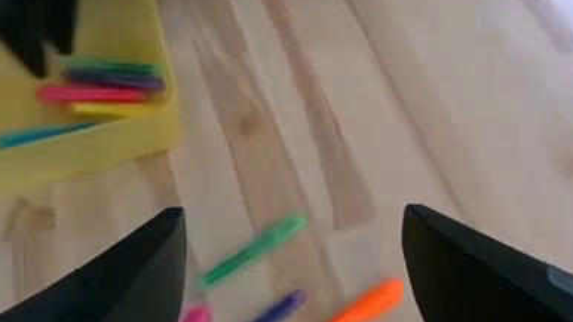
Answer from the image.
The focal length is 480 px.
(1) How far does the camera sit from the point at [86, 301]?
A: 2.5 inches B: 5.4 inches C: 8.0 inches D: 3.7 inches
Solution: A
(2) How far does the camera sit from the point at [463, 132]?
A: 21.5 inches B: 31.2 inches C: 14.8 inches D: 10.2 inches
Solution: C
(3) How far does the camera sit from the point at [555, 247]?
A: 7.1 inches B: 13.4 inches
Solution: B
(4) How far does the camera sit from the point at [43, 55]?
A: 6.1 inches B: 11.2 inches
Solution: B
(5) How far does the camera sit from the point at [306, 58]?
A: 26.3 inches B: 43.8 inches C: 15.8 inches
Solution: C
